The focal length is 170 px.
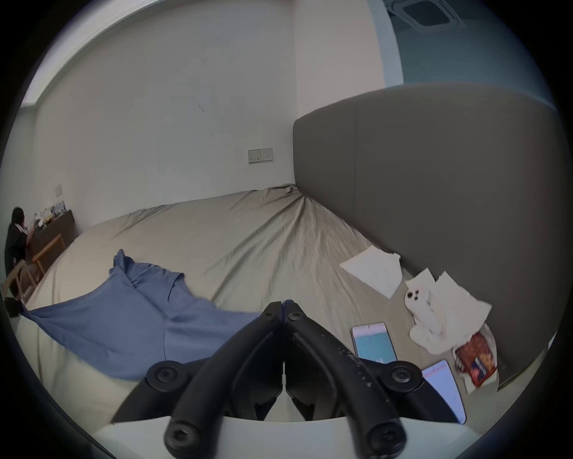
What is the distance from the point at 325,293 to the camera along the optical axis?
0.362 m

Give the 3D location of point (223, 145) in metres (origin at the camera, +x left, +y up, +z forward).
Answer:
(0.434, 0.577, 1.022)

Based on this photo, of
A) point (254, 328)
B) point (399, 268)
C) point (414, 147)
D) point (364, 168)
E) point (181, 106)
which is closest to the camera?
point (254, 328)

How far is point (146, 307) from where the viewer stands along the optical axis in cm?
28.1

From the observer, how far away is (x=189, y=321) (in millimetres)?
266

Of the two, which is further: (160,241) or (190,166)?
(190,166)

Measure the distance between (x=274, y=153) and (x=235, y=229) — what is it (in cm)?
74.1

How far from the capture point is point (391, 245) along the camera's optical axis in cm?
42.8

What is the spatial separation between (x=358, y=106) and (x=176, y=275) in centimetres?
76.1

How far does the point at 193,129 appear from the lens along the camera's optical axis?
906 millimetres

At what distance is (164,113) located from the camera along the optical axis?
2.553 ft

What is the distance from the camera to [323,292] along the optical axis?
0.364 m

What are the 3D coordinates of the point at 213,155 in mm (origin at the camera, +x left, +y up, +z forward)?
(506, 517, 1030)

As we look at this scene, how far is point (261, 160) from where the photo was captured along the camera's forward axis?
1143mm

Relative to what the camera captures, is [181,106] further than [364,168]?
Yes

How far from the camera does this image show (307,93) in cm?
83.8

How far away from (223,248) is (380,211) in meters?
0.515

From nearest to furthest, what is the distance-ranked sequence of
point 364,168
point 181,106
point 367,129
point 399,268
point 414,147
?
point 414,147 < point 399,268 < point 367,129 < point 364,168 < point 181,106

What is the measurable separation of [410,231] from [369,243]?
17.4 centimetres

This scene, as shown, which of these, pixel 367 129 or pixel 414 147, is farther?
pixel 367 129

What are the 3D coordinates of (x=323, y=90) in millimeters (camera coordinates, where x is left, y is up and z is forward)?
(-195, 731, 677)

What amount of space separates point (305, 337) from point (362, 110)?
58.8 centimetres

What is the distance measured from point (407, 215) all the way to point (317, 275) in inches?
11.04
